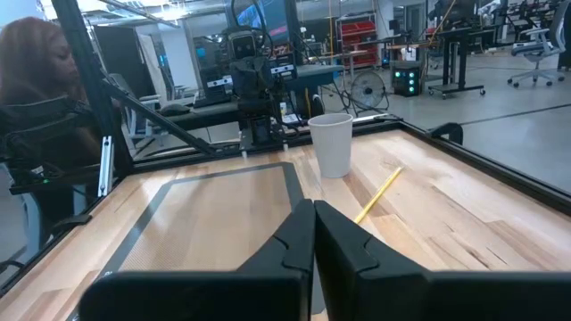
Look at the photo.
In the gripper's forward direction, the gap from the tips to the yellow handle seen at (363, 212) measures 27.8 centimetres.
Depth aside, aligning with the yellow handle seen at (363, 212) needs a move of 10.3 centimetres right and 16.5 centimetres down.
